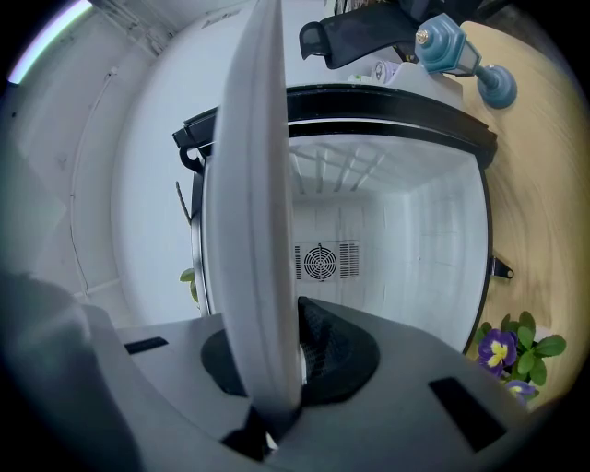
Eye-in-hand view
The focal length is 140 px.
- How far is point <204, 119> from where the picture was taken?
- 11.0 centimeters
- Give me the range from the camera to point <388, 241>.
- 31.9 centimeters
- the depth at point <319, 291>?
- 34.3 centimeters
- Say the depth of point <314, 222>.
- 33.9 centimeters
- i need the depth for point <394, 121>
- 10.8 centimeters
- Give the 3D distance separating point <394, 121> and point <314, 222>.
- 25.7 centimeters
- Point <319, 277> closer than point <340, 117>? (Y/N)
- N
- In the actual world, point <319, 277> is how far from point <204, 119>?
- 36.8 centimeters
